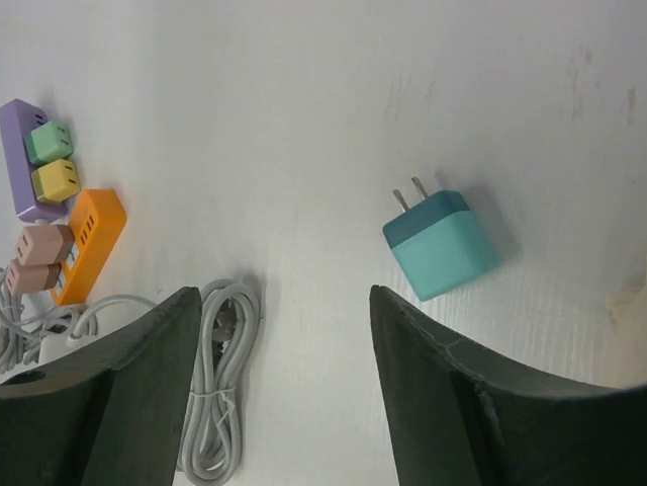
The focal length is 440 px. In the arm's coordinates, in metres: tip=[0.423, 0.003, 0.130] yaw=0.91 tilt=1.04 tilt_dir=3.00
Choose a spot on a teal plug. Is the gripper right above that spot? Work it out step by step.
Teal plug: at (440, 245)
Spot straight below the gripper: (408, 271)
Gap right in the image ≈ 0.017 m
Gap up in the image ≈ 0.013 m
Image right, in the arm's axes = (cos(yaw), sin(yaw)) = (cos(0.91), sin(0.91)) = (0.614, 0.790)
Image up, in the arm's axes = (-sin(yaw), cos(yaw)) = (-0.790, 0.614)
Move = gap right × image right + gap up × image up = 0.017 × (0.614, 0.790) + 0.013 × (-0.790, 0.614) = (0.000, 0.021) m
New position = tip + move = (0.423, 0.003) + (0.000, 0.021) = (0.423, 0.024) m
Length of the move = √(0.000² + 0.021²) = 0.021 m
Lined up (within 0.02 m)? 0.021 ≥ 0.02, so no
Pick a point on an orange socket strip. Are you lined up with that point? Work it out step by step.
Orange socket strip: at (98, 217)
Spot straight below the gripper: (408, 271)
Gap right in the image ≈ -0.334 m
Gap up in the image ≈ 0.033 m
Image right, in the arm's axes = (cos(yaw), sin(yaw)) = (cos(0.91), sin(0.91)) = (0.614, 0.790)
Image up, in the arm's axes = (-sin(yaw), cos(yaw)) = (-0.790, 0.614)
Move = gap right × image right + gap up × image up = -0.334 × (0.614, 0.790) + 0.033 × (-0.790, 0.614) = (-0.231, -0.244) m
New position = tip + move = (0.423, 0.003) + (-0.231, -0.244) = (0.192, -0.241) m
Length of the move = √((-0.231)² + (-0.244)²) = 0.336 m
Lined up (within 0.02 m)? 0.336 ≥ 0.02, so no
